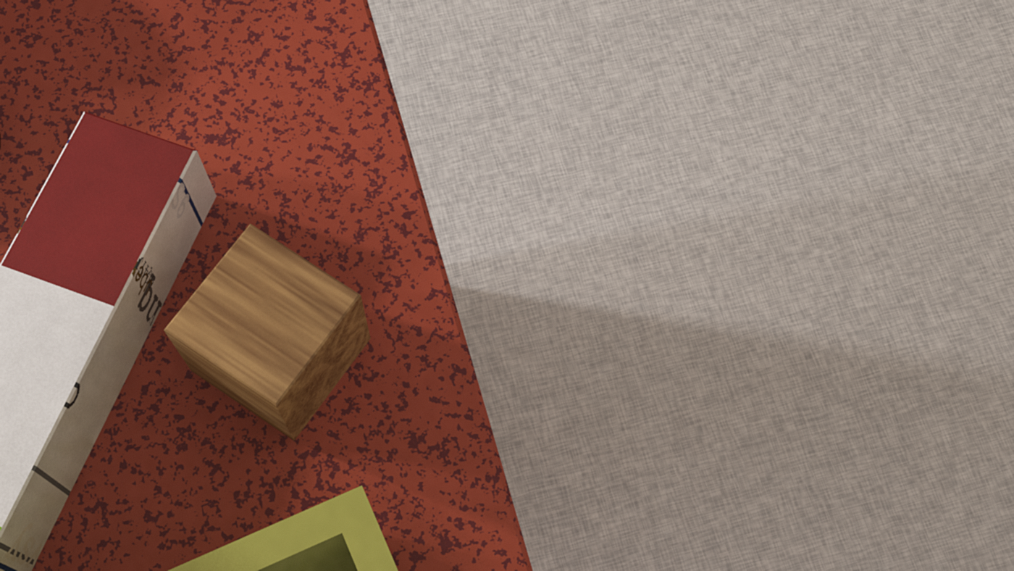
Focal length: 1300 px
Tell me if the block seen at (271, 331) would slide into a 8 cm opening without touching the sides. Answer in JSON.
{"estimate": true}
